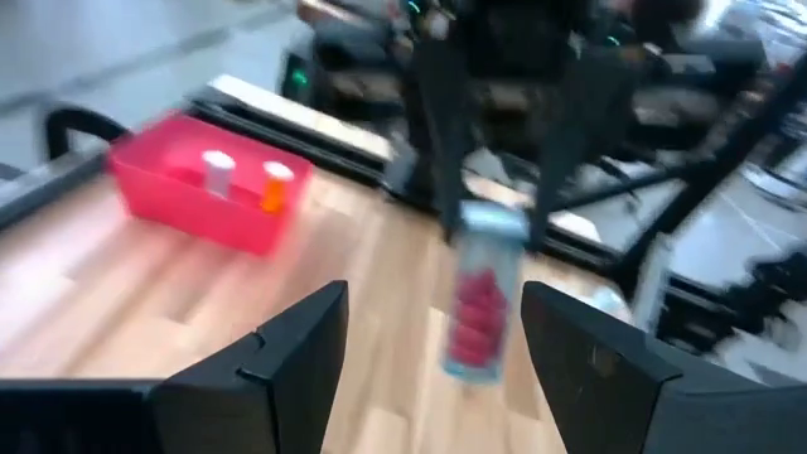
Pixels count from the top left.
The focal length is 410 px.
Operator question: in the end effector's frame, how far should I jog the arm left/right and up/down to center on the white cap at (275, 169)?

167 millimeters left, then 42 millimeters down

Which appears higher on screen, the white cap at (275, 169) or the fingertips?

the white cap at (275, 169)

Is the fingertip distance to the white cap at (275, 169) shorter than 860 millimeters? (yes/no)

yes

